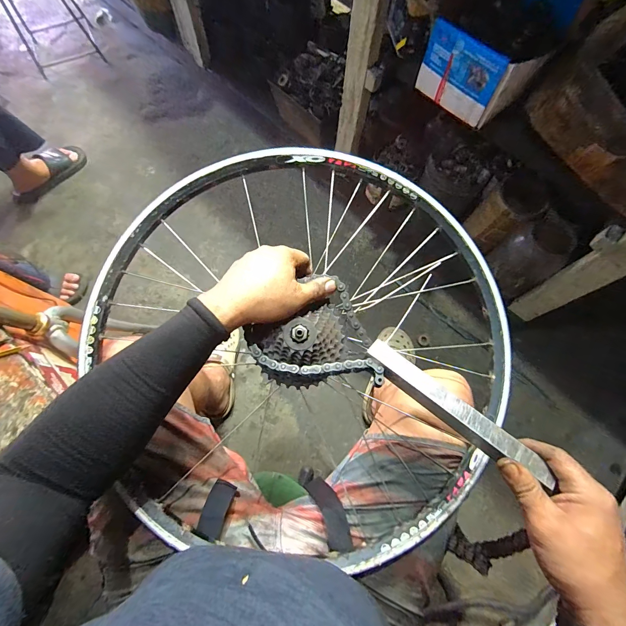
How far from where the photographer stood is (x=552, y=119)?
0.634 meters

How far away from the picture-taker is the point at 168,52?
139.8 centimetres

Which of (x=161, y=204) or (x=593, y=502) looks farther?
(x=161, y=204)

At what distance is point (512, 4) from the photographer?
69.8cm

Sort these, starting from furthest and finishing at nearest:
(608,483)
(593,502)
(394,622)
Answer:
(608,483), (394,622), (593,502)

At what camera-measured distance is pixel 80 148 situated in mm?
1196

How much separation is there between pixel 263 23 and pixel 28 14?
106.4 centimetres

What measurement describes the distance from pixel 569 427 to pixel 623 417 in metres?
0.226

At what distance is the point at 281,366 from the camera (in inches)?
14.92

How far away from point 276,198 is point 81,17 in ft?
4.071

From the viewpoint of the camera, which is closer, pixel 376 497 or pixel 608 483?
pixel 376 497

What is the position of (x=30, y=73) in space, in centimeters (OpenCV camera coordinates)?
(-113.2, -96.0, 130.4)

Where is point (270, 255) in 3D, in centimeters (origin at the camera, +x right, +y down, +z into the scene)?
(-5.0, -6.8, 38.4)

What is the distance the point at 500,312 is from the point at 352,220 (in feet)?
2.675

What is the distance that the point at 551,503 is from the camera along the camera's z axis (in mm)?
305

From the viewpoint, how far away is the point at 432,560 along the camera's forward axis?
0.426 meters

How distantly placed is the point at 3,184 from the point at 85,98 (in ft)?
1.493

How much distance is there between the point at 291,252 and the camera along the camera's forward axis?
389mm

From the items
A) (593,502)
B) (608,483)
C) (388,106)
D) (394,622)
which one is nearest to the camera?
(593,502)

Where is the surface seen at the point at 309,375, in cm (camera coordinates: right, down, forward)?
(-0.4, 7.4, 38.2)

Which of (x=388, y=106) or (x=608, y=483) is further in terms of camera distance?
(x=388, y=106)

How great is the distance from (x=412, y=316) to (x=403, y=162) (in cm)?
47.5

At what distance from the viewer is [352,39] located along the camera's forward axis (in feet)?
2.435
